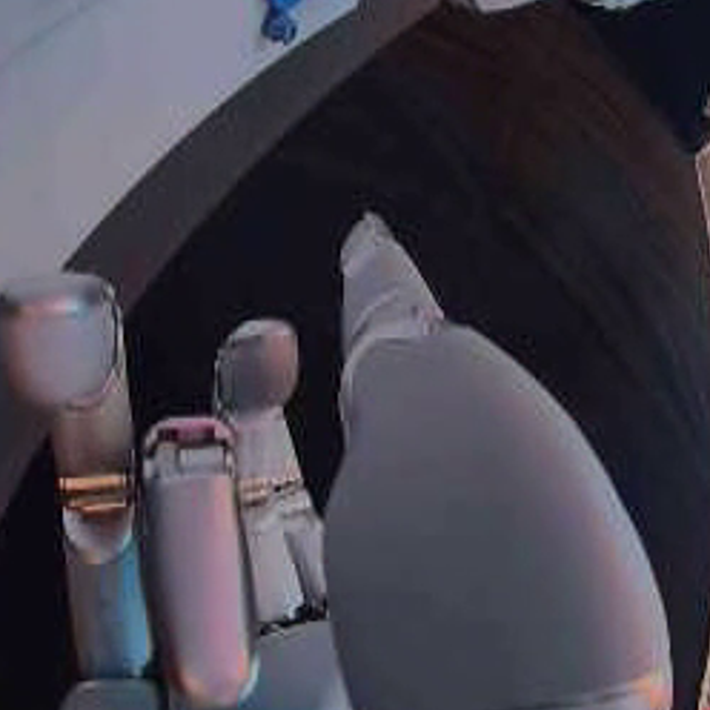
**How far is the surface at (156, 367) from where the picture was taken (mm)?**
308 mm

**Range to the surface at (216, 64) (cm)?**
22.5 cm

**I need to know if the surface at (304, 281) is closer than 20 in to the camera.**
Yes

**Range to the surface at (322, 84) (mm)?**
430 mm

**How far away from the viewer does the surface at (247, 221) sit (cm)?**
37.3 cm

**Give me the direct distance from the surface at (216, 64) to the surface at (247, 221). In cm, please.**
15.7 cm

